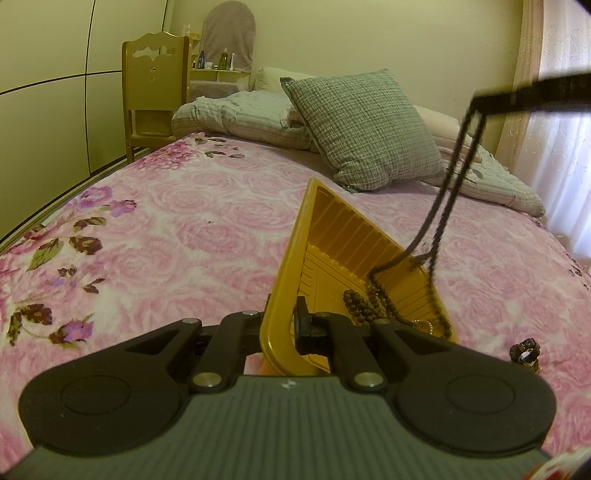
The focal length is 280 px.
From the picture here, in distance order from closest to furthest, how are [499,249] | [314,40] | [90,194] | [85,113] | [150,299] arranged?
[150,299], [90,194], [499,249], [85,113], [314,40]

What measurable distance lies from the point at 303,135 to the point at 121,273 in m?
0.711

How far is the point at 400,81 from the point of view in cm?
172.0

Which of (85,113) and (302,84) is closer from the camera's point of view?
(302,84)

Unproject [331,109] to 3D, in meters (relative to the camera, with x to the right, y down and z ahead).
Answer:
(0.115, -0.339, 0.690)

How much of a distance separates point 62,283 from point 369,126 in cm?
73.8

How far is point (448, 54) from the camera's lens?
1526 millimetres

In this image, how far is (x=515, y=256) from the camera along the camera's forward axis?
21.88 inches

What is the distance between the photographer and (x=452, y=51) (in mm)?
1503

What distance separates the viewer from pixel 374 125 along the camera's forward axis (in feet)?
2.219

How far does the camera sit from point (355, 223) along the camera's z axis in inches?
13.22

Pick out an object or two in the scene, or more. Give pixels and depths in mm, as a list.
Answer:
- yellow tray (296, 259): 163 mm
- pink floral blanket (166, 222): 409 mm

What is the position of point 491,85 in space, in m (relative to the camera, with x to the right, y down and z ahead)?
(1.680, -1.224, 1.566)

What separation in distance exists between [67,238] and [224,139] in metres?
0.658

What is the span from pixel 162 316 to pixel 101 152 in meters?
1.664

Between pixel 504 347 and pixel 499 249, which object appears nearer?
pixel 504 347

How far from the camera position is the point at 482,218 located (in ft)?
2.397

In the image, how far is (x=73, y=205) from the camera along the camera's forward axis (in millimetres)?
388
